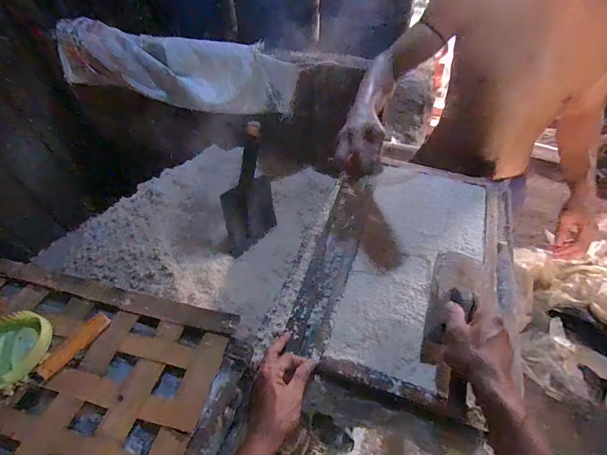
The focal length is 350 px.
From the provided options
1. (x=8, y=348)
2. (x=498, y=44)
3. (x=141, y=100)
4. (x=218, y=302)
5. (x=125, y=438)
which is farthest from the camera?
(x=141, y=100)

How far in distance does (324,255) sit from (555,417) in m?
1.334

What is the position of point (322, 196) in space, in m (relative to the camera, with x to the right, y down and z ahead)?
(0.070, -0.110, 1.293)

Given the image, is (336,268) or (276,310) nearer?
(336,268)

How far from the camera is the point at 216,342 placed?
49.1 centimetres

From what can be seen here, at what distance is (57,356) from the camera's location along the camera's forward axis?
0.476 metres

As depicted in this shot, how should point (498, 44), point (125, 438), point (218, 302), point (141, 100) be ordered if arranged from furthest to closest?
1. point (141, 100)
2. point (218, 302)
3. point (498, 44)
4. point (125, 438)

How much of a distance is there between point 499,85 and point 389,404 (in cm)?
71.9

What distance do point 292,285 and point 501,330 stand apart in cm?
47.5

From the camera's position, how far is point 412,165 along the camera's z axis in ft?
2.530

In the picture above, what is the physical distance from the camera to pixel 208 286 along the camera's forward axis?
0.982m

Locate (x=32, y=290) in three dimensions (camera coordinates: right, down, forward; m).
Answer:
(-0.487, 0.115, 0.618)

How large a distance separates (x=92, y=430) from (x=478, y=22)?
1009 millimetres

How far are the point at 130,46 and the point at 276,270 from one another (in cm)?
100.8

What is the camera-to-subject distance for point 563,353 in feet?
4.503

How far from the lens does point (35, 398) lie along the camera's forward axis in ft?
1.469

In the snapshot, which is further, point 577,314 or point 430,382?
point 577,314

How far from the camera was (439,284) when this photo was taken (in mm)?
548

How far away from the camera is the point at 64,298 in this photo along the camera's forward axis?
1.842ft

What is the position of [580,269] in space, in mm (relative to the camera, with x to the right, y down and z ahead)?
(1237, 192, 1559)

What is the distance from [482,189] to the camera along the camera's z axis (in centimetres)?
72.7

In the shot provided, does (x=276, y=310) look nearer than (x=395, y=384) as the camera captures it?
No

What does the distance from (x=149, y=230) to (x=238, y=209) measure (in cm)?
29.4
